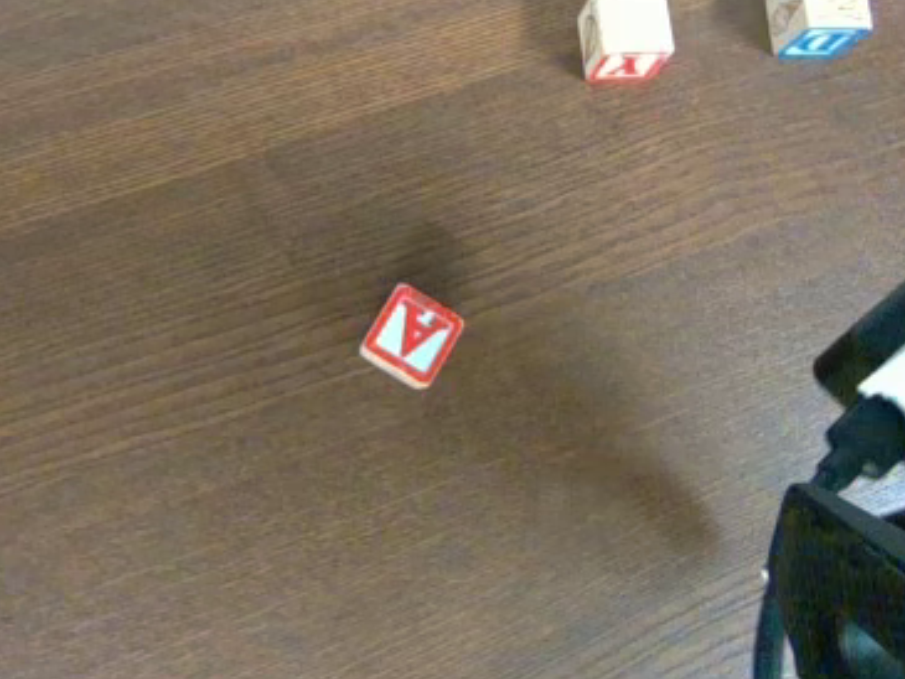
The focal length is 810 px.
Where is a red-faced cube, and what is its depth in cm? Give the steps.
Position in the image: (412, 338)
Edges: (389, 373), (434, 302)
Size in the image = sqrt((434 - 389)^2 + (373 - 302)^2) = 84 px
Actual size ≈ 3.2 cm
Distance = focal length * actual size / size in the image = 810 * 3.2 / 84 = 30.9 cm
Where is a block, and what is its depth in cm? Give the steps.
Position in the image: (626, 33)
Edges: (582, 36), (671, 30)
Size in the image = sqrt((671 - 582)^2 + (36 - 30)^2) = 89 px
Actual size ≈ 3.7 cm
Distance = focal length * actual size / size in the image = 810 * 3.7 / 89 = 33.7 cm
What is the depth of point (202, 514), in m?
0.319
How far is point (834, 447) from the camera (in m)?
0.207
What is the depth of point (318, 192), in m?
0.351
